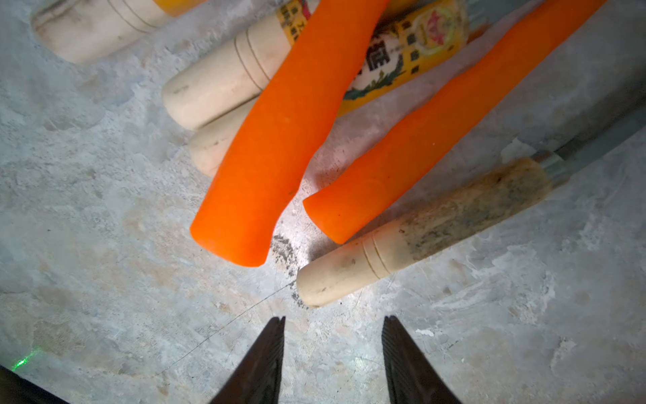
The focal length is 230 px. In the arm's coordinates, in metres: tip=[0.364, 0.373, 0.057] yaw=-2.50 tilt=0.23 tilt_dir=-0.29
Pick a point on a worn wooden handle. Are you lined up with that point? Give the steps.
Worn wooden handle: at (429, 228)
Where the gripper would land: (336, 290)
Gap right in the picture ≈ 0.043 m
Gap up in the picture ≈ 0.034 m
Picture right, in the arm's axes = (cos(yaw), sin(yaw)) = (cos(-2.50), sin(-2.50)) = (-0.801, -0.598)
Picture up, in the arm's axes = (-sin(yaw), cos(yaw)) = (0.598, -0.801)
Move = gap right * picture right + gap up * picture up = 0.043 * (-0.801, -0.598) + 0.034 * (0.598, -0.801) = (-0.014, -0.053) m
Goal = tip + move = (0.364, 0.373) + (-0.014, -0.053) = (0.350, 0.320) m
Length of the move = sqrt((-0.014)^2 + (-0.053)^2) = 0.055 m
Lined up (within 0.02 m)? 0.055 >= 0.02, so no
